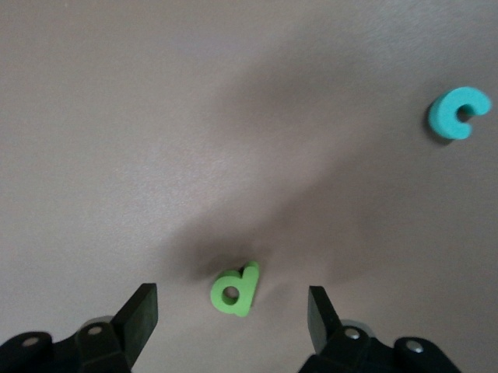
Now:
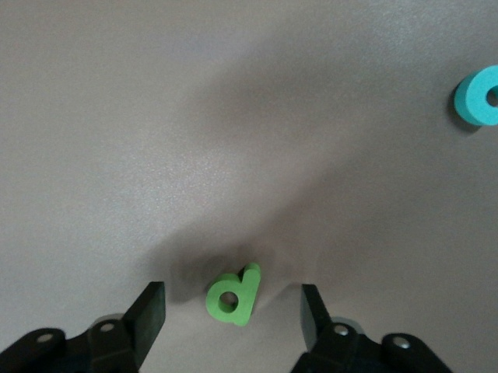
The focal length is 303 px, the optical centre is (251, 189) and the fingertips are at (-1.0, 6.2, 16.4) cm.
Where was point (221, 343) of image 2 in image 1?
[224, 332]
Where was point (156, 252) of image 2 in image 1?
[166, 251]
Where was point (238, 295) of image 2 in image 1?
[239, 289]
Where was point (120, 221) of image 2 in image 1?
[135, 223]
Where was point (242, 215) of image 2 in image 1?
[242, 218]
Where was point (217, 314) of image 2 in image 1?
[220, 306]
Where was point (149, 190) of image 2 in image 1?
[160, 196]
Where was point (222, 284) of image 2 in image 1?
[225, 280]
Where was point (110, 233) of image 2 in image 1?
[126, 235]
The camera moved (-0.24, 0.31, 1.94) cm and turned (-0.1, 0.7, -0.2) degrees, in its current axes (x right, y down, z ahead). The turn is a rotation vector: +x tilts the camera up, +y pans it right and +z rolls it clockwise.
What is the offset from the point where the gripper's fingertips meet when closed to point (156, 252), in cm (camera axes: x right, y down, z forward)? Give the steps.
Match in image 1: (166, 251)
Lens distortion: small
With the camera's turn undone = (166, 251) rotated by (0.1, -0.7, 0.2) degrees = (162, 250)
Shift in x = 162 - 156 = 6 px, too small to triangulate
Depth: about 15.7 cm
Right of the camera = (x - centre x) * depth / focal length = (156 - 251) * 15.7 / 303 = -4.9 cm
Down from the camera = (y - centre y) * depth / focal length = (252 - 189) * 15.7 / 303 = 3.3 cm
From the fingertips = (right, down, depth) - fingertips = (-4.9, 3.3, 15.7) - (-1.0, 6.2, 16.4) = (-3.9, -2.9, -0.7) cm
If I closed now, would that point be between the fingertips? no
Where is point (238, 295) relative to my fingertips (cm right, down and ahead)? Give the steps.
Match in image 1: (239, 289)
Lens distortion: small
With the camera's turn undone = (239, 289) rotated by (0.1, -0.7, 0.2) degrees = (235, 288)
Shift in y = 288 - 295 = -7 px, too small to triangulate
Depth: about 15.1 cm
Right of the camera = (x - centre x) * depth / focal length = (238 - 251) * 15.1 / 303 = -0.6 cm
Down from the camera = (y - centre y) * depth / focal length = (295 - 189) * 15.1 / 303 = 5.3 cm
From the fingertips = (right, down, depth) - fingertips = (-0.6, 5.3, 15.1) - (-1.0, 6.2, 16.4) = (0.4, -0.9, -1.3) cm
If I closed now, would that point be between the fingertips? maybe
